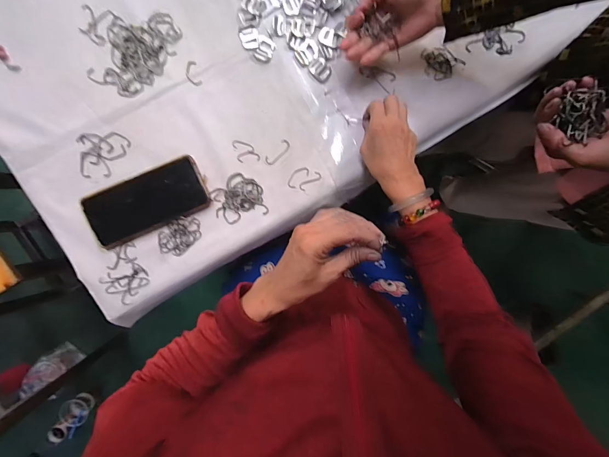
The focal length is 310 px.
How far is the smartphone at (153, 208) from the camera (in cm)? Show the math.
Opposite edges: (90, 226), (202, 179)
Real size across the line of sight ~ 17.2 cm
Size in the image = sqrt((202 - 90)**2 + (226 - 179)**2) = 121 px
Distance from the camera = focal length * real size / size in the image = 310 * 17.2 / 121 = 44.1 cm
